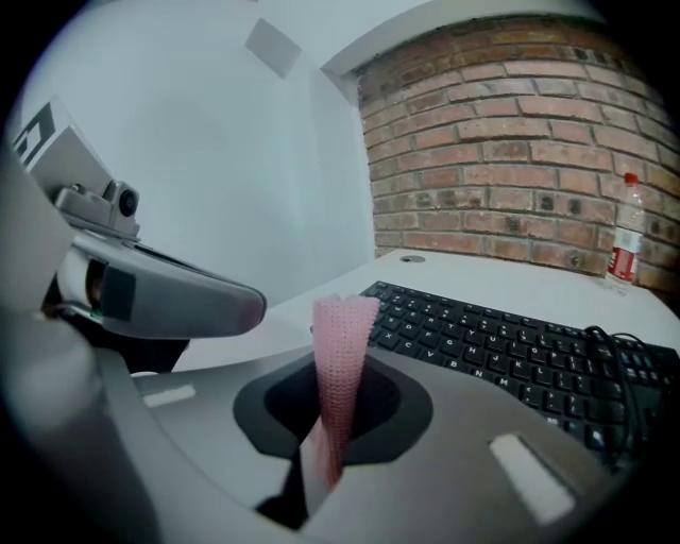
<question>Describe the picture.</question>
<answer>A gripper holds a piece of pink textured fabric over a white desk with a black keyboard, a cable and a clear bottle with a red cap, in front of a brick wall and a white wall.</answer>
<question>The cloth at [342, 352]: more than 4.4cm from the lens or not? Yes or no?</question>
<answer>Yes</answer>
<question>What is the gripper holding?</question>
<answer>A pink textured cloth</answer>
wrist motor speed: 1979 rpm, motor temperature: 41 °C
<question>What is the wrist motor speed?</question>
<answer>The wrist motor speed is 1979 rpm.</answer>
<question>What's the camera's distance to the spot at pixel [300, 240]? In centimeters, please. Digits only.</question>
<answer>43.9</answer>
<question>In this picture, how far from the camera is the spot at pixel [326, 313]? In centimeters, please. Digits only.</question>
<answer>7.3</answer>
